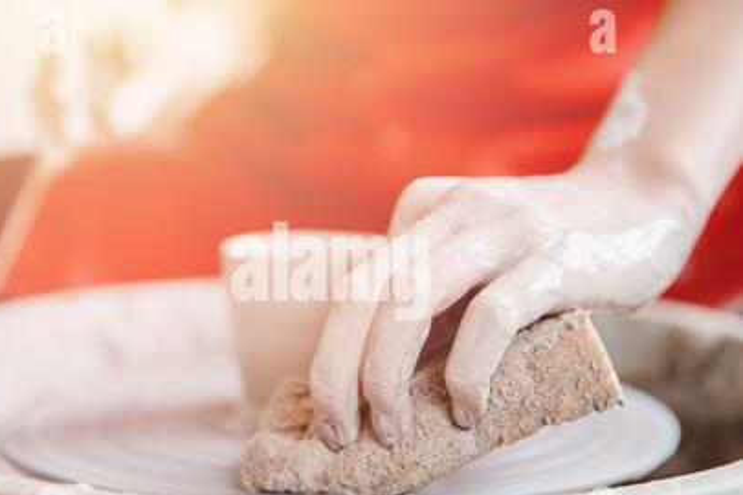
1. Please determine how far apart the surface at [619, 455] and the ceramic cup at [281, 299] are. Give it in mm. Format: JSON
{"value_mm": 166}
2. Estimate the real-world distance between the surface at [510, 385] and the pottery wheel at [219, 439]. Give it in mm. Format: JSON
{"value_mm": 175}
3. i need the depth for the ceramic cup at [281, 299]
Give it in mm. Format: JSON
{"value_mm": 762}
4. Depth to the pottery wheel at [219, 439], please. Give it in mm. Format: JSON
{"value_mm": 770}
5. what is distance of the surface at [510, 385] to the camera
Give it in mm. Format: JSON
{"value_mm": 648}
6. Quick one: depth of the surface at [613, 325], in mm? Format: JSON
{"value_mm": 901}
